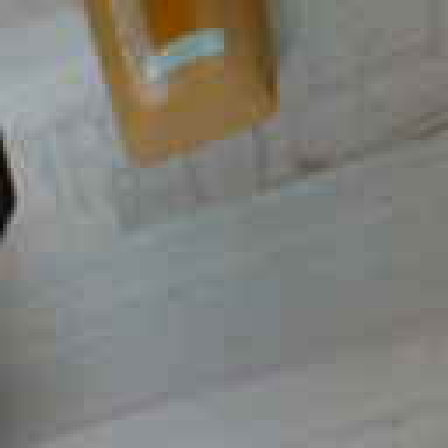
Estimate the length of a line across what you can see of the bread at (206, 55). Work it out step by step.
True size ≈ 4.2 cm
Opposite edges: (106, 85), (267, 38)
Size in the image = √((267 − 106)² + (85 − 38)²) = 168 px
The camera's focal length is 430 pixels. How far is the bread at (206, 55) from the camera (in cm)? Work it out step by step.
Depth = focal length × true size / size in the image = 430 × 4.2 / 168 = 10.8 cm
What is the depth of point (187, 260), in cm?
15.9
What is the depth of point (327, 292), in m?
0.168
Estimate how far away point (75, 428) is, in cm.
19.0
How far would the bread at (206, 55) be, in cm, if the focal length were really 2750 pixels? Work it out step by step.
Depth = focal length × true size / size in the image = 2750 × 4.2 / 168 = 68.8 cm
